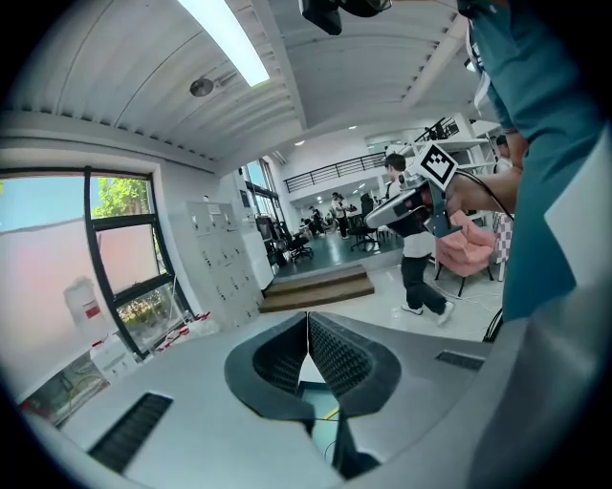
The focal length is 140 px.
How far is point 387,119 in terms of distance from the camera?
209.8 cm

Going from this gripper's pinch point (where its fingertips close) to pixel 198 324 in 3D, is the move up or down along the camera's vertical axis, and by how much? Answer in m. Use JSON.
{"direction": "down", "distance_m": 1.008}

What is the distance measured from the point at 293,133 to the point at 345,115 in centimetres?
103.5

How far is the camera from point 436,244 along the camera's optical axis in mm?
1591

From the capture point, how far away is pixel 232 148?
2463 millimetres

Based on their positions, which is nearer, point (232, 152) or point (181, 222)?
point (181, 222)

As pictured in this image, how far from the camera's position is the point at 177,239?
1.562m

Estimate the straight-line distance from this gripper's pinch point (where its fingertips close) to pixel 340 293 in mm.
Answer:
2246

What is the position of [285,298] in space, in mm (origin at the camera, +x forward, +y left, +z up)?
(2468, 359, -1020)

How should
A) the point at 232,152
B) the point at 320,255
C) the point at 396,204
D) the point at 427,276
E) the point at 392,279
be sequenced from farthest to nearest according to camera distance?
1. the point at 320,255
2. the point at 232,152
3. the point at 392,279
4. the point at 427,276
5. the point at 396,204

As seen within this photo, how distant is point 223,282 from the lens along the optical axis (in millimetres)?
1755

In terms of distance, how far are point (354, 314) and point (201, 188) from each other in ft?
11.011

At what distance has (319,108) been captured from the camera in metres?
1.949

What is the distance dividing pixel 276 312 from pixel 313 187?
4052 mm

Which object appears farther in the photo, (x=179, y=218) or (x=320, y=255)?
(x=320, y=255)

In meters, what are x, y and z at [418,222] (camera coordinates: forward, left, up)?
(0.248, -0.229, 0.040)

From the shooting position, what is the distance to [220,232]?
6.405 ft

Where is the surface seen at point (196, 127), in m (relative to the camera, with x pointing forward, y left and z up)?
(1.495, 1.625, 1.711)

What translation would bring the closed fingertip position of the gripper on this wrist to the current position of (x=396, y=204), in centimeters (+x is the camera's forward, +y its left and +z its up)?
(12.0, -15.5, 12.0)

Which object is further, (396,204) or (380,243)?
(380,243)

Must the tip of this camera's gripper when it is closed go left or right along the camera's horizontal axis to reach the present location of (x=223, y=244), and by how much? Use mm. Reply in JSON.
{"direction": "left", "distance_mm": 1214}

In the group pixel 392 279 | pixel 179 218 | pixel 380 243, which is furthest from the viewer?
pixel 380 243

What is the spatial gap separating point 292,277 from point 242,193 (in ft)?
8.969

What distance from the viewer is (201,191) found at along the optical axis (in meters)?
2.306

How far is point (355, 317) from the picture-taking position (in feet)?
5.476

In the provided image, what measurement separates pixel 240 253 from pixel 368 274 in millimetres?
2374

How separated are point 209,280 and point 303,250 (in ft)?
9.996
